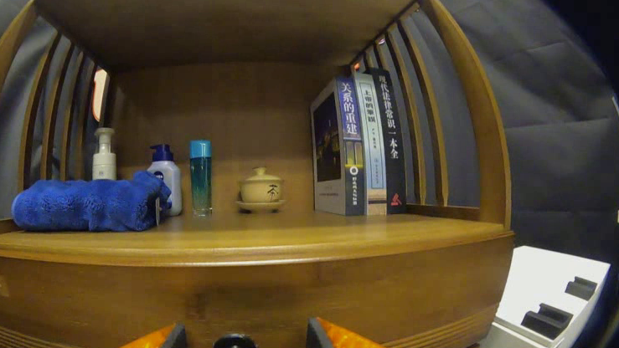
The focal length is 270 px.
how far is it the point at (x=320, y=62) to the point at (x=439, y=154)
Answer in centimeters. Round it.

43 centimeters

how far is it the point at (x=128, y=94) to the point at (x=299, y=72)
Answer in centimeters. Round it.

41 centimeters

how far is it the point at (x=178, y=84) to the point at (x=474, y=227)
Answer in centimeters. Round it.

64 centimeters

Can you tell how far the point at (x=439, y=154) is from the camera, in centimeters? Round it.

35 centimeters

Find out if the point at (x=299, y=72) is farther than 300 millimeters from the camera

yep

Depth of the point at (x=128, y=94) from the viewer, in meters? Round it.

0.54 meters

